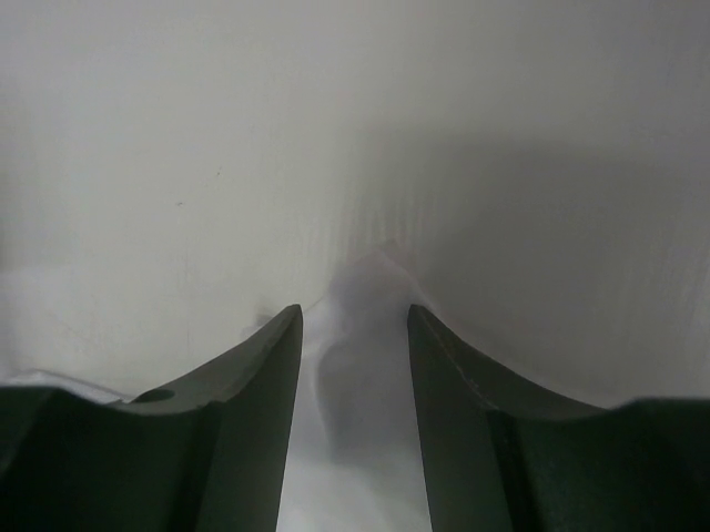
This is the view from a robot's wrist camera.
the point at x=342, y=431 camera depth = 18 centimetres
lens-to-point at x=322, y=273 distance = 17 centimetres
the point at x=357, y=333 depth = 17 centimetres
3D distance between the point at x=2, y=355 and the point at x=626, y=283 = 54 centimetres
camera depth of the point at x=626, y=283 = 12 centimetres
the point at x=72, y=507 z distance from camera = 4 centimetres
